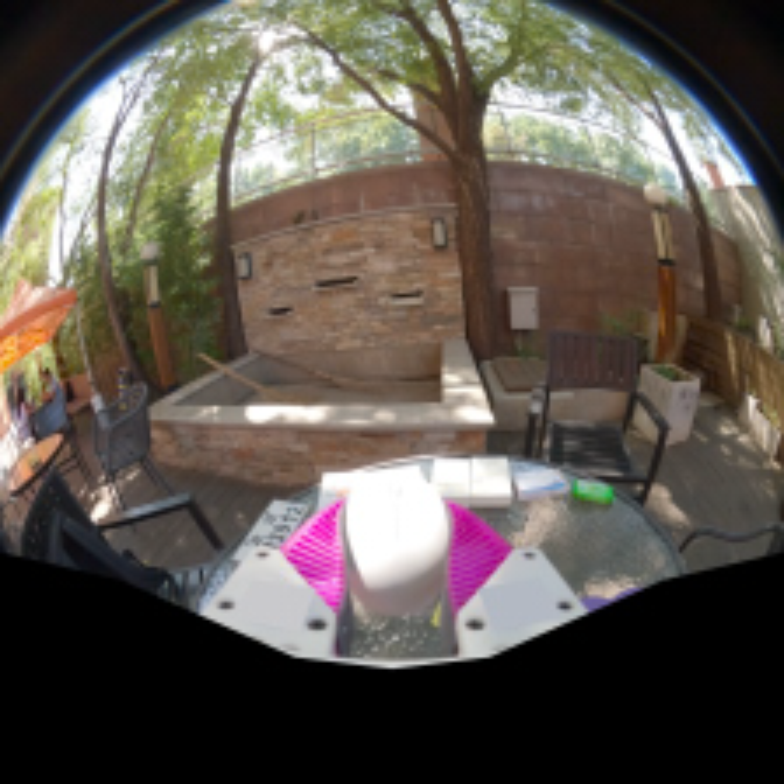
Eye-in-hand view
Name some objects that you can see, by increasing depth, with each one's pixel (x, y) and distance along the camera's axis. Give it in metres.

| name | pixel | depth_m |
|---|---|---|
| purple object | [593, 603] | 0.263 |
| green plastic package | [596, 491] | 0.456 |
| white box | [488, 477] | 0.547 |
| black mesh chair | [575, 358] | 1.257 |
| lamp post | [152, 253] | 2.221 |

